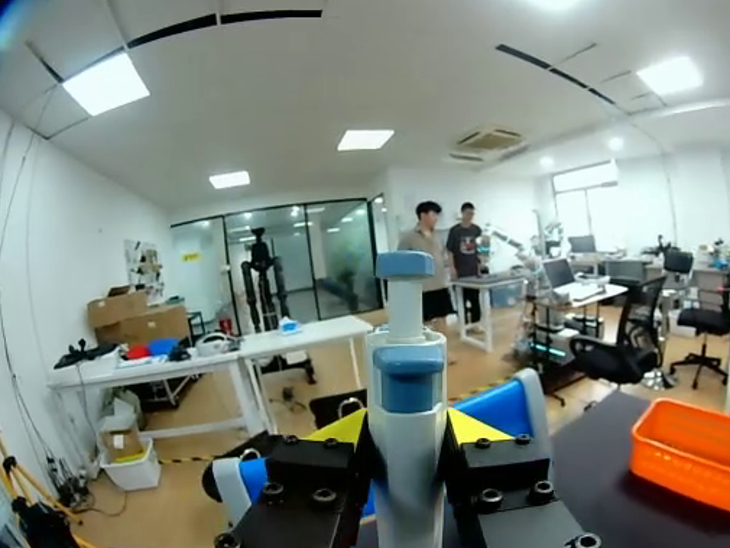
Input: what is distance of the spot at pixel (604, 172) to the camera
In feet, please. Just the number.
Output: 13.2
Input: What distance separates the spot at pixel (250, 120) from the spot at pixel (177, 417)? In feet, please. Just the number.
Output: 9.5
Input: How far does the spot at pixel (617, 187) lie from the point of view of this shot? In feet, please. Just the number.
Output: 12.5
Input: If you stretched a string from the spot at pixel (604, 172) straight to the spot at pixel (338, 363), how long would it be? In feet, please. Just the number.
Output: 17.7
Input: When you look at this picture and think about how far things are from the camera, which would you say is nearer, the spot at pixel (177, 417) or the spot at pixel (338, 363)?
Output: spot at pixel (177, 417)
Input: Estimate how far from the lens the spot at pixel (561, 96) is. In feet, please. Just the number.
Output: 7.5
